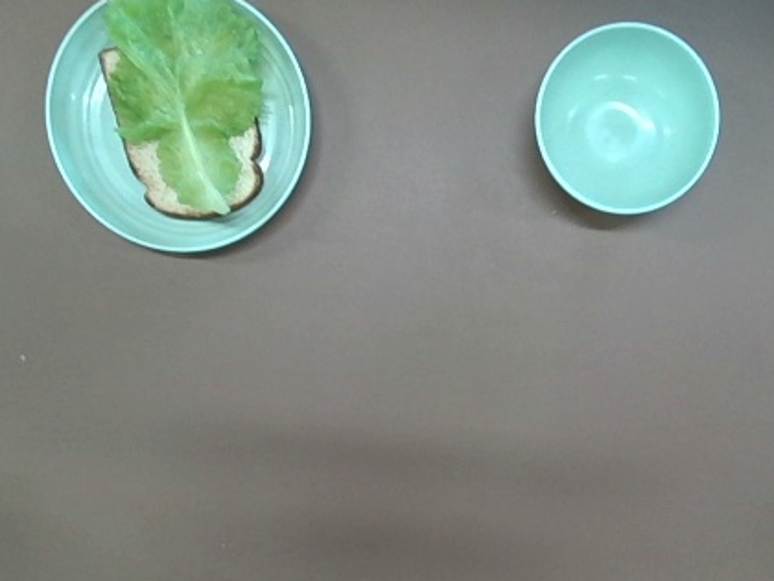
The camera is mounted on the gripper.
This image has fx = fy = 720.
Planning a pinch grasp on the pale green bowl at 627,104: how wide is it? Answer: Around 13.3 centimetres.
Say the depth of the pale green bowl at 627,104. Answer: Around 54.6 centimetres.
